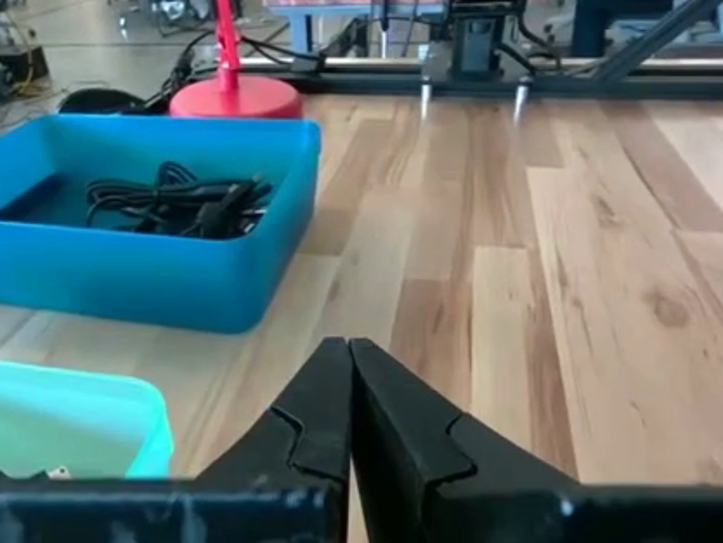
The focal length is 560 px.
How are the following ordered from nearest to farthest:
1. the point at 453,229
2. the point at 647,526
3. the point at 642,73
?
the point at 647,526 < the point at 453,229 < the point at 642,73

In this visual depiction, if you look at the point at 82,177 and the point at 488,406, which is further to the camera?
the point at 82,177

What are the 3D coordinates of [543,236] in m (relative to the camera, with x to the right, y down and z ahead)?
(0.128, -0.025, 0.417)

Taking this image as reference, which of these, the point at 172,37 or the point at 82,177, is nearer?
the point at 82,177

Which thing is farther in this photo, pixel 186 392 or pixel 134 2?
pixel 134 2

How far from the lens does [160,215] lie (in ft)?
1.317

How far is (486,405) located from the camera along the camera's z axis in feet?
0.920

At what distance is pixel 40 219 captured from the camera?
433 mm

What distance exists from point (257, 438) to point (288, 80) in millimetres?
722

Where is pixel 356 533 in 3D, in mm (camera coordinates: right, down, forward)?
(-3, 104, 221)

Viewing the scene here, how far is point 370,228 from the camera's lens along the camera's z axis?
0.428 m

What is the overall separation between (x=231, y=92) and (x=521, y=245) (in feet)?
1.267

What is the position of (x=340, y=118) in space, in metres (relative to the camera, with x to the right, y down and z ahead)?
(-0.026, -0.174, 0.645)

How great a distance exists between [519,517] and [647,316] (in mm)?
334

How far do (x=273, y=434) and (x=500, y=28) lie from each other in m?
0.691

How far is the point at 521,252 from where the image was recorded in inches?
15.70

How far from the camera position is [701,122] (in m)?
0.616

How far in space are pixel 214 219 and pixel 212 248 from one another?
0.084 m

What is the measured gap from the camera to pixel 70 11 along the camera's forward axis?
5327 mm

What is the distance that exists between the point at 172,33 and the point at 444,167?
5.597 meters

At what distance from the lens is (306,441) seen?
66 millimetres

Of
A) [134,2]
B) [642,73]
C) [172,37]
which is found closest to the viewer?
[642,73]

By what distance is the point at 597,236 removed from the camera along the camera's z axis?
41.7 cm
